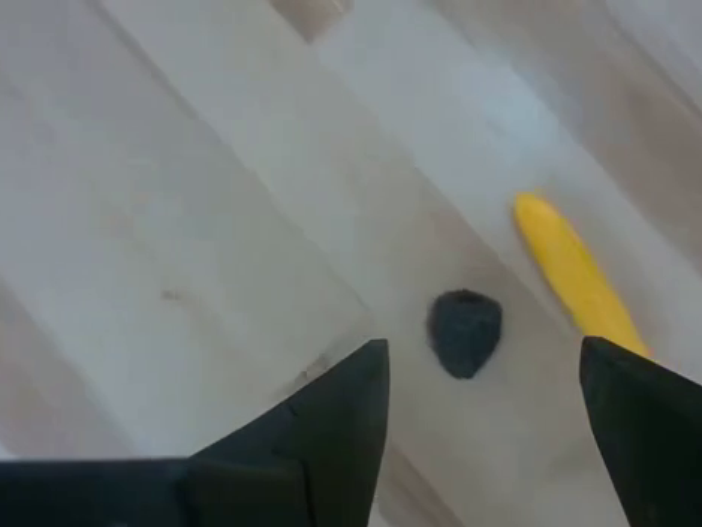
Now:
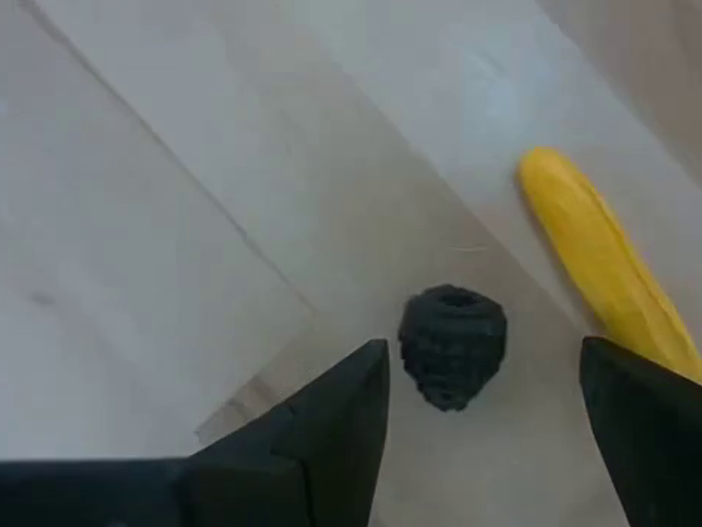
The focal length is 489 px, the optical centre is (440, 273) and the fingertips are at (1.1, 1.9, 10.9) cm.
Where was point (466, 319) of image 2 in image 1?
[474, 313]
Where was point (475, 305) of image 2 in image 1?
[481, 303]
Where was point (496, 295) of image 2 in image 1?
[496, 296]
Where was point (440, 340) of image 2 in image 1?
[455, 328]
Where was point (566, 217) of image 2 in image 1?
[547, 243]
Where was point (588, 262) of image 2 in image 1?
[563, 274]
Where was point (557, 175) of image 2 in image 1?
[541, 214]
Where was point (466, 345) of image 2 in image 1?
[473, 331]
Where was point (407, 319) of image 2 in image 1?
[432, 313]
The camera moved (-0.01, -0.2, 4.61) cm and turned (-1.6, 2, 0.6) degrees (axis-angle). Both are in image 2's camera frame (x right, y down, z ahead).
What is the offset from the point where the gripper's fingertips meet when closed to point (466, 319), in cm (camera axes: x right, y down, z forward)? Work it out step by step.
In image 1: (474, 313)
Lens distortion: small
Corrected for the turn = (474, 313) rotated by (1.6, -2, -0.6) degrees = (457, 299)
Parallax in y = 299 - 319 = -20 px
Pixels from centre = 299 - 273 = 26 px
Depth = (focal length * move down - pixels from centre * move ahead) / parallax = (489 * (-0.2) - 26 * 4.61) / (-20) = (-97.8 - 119.86) / (-20) = -217.66 / (-20) = 10.9 cm
Right of the camera = (x - centre x) * depth / focal length = (466 - 440) * 10.9 / 489 = 0.6 cm
Down from the camera = (y - centre y) * depth / focal length = (319 - 273) * 10.9 / 489 = 1.0 cm
From the fingertips = (right, down, depth) - fingertips = (0.6, 1.0, 10.9) - (1.1, 1.9, 10.9) = (-0.5, -0.9, 0.0) cm
Between the fingers? yes
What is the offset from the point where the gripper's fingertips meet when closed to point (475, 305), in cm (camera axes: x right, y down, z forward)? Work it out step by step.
In image 1: (481, 303)
Lens distortion: small
Corrected for the turn = (481, 303) rotated by (1.6, -2, -0.6) degrees = (464, 289)
Parallax in y = 289 - 305 = -16 px
Pixels from centre = 289 - 273 = 16 px
Depth = (focal length * move down - pixels from centre * move ahead) / parallax = (489 * (-0.2) - 16 * 4.61) / (-16) = (-97.8 - 73.76) / (-16) = -171.56 / (-16) = 10.7 cm
Right of the camera = (x - centre x) * depth / focal length = (475 - 440) * 10.7 / 489 = 0.8 cm
Down from the camera = (y - centre y) * depth / focal length = (305 - 273) * 10.7 / 489 = 0.7 cm
From the fingertips = (right, down, depth) - fingertips = (0.8, 0.7, 10.7) - (1.1, 1.9, 10.9) = (-0.3, -1.2, -0.2) cm
Between the fingers? maybe
